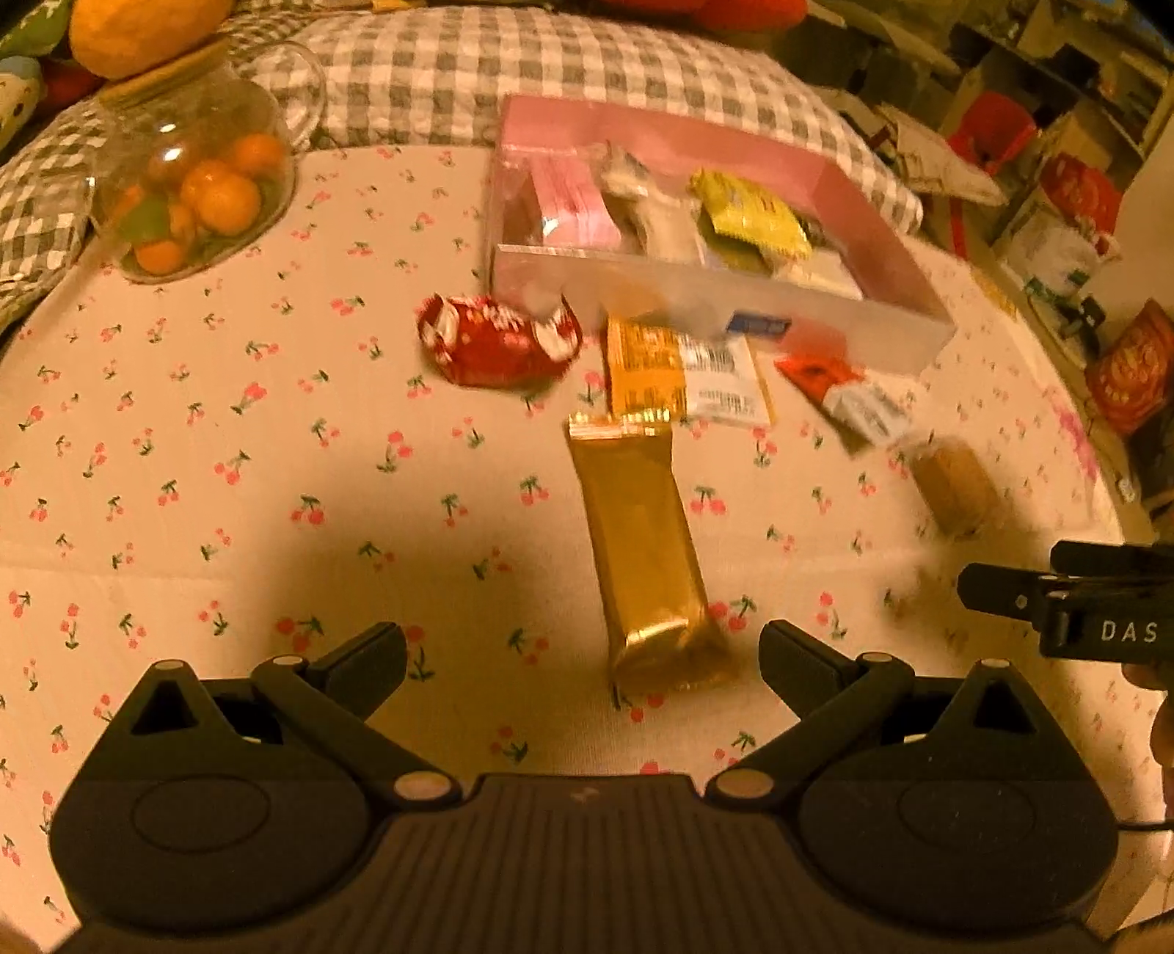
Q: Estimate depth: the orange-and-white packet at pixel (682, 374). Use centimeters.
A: Close to 22.5 cm.
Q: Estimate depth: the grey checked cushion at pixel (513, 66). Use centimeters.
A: Close to 29.7 cm.
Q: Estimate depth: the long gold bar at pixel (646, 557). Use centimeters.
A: Close to 18.5 cm.
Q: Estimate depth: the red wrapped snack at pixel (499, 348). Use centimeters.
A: Close to 20.1 cm.
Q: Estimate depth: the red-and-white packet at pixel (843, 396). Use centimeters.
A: Close to 23.2 cm.
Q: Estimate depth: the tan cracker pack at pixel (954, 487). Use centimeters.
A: Close to 21.7 cm.
